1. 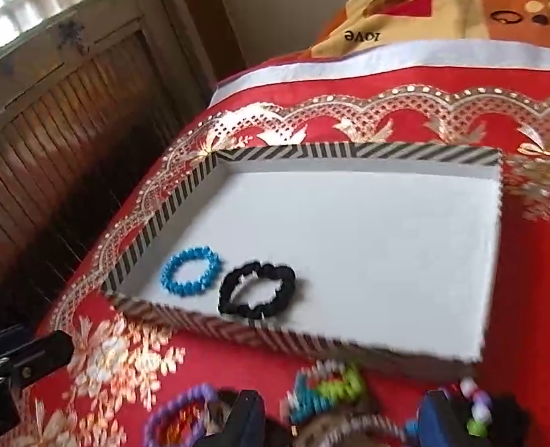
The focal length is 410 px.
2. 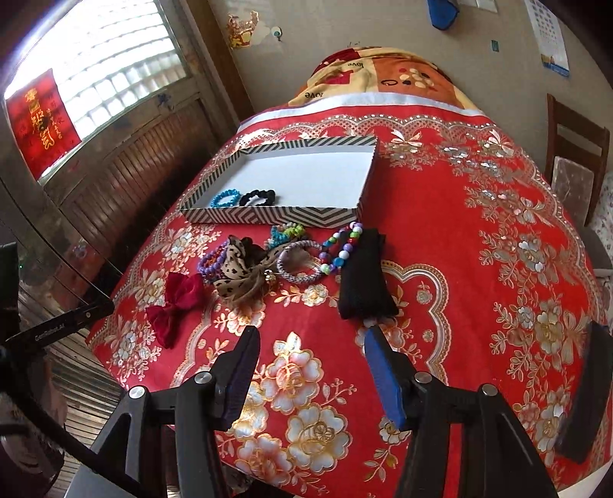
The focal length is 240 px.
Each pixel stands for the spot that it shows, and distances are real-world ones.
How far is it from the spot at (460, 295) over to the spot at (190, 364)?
Just about 30.9cm.
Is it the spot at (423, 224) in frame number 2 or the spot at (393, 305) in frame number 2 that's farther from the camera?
I'd go with the spot at (423, 224) in frame number 2.
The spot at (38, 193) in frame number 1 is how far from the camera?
56.2cm from the camera.
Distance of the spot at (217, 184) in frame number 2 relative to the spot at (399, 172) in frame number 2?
approx 36.8cm
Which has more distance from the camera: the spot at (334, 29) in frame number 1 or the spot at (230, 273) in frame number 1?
The spot at (334, 29) in frame number 1 is further away.
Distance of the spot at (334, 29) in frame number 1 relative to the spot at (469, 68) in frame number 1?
They're about 29.7cm apart.
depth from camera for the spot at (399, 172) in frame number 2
Its depth is about 35.4cm.
